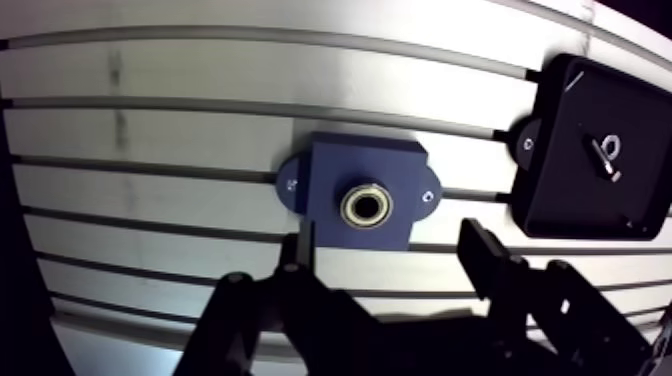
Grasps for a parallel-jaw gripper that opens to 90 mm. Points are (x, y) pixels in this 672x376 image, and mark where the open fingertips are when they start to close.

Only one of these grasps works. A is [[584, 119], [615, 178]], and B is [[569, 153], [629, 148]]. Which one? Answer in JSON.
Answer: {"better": "A", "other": "slips"}

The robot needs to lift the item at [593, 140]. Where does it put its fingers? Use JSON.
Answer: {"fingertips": [[576, 171], [627, 116]]}

